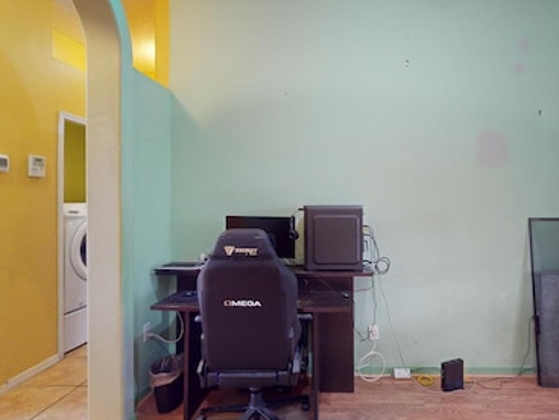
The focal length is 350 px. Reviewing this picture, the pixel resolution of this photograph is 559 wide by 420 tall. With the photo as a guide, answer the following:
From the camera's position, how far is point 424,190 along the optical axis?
8.64 feet

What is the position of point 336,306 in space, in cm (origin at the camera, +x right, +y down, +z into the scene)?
(38, 60, 220)

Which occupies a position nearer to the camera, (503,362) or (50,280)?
(503,362)

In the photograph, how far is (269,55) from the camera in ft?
9.21

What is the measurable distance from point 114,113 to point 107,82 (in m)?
0.18

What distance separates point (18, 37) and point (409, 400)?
3831 mm

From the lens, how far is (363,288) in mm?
2712

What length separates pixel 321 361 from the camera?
2.59 meters

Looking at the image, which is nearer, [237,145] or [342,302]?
[342,302]

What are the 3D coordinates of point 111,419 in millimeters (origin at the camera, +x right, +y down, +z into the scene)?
(-922, 1196, 2264)

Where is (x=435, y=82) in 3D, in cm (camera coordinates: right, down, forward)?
(125, -101, 258)

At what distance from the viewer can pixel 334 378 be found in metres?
2.55

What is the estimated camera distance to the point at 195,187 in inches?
116

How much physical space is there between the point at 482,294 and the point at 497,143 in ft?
3.94

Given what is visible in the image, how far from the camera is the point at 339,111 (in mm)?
2722

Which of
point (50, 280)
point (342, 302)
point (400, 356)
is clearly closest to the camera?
point (342, 302)

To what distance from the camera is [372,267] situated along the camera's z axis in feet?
8.86

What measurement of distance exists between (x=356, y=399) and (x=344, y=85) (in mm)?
2319

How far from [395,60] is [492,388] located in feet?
8.49

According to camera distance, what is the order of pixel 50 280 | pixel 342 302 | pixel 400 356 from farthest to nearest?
pixel 50 280 → pixel 400 356 → pixel 342 302

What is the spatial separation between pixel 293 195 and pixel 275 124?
59cm

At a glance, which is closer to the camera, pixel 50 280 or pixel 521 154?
pixel 521 154

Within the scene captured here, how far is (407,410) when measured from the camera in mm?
2235
